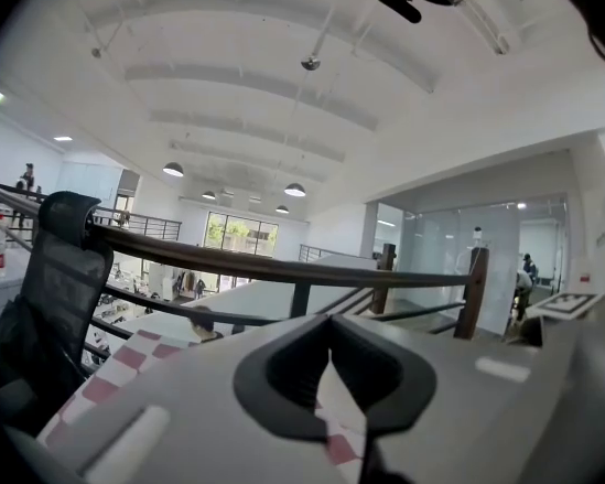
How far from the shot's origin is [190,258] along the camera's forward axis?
1.625 ft

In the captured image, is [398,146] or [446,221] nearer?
[398,146]

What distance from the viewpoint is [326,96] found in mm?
2302

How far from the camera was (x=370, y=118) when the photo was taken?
2561mm

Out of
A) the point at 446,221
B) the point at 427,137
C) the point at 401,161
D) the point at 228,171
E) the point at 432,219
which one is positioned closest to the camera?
the point at 427,137

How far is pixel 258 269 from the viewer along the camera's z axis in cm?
55.1

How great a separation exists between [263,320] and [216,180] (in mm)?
5974

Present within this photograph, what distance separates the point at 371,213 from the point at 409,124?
6.441 ft

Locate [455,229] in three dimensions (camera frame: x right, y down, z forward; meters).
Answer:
(3.357, -0.232, 2.766)

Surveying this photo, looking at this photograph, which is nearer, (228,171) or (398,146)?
(398,146)

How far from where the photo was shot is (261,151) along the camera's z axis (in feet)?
13.37

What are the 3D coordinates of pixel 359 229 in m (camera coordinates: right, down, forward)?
(1.239, -0.259, 3.449)

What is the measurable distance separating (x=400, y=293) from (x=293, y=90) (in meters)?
4.97

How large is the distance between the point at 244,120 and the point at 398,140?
3269 mm

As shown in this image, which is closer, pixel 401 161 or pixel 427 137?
pixel 427 137

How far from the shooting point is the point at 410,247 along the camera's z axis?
12.672ft

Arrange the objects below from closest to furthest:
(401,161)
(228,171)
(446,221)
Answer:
(401,161), (446,221), (228,171)

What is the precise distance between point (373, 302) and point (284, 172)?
13.806 feet

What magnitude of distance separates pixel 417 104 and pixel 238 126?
3702mm

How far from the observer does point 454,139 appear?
120.1 centimetres

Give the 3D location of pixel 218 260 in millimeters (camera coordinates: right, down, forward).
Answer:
(-272, 62, 520)

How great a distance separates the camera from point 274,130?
3416mm

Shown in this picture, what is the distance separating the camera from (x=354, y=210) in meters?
3.68
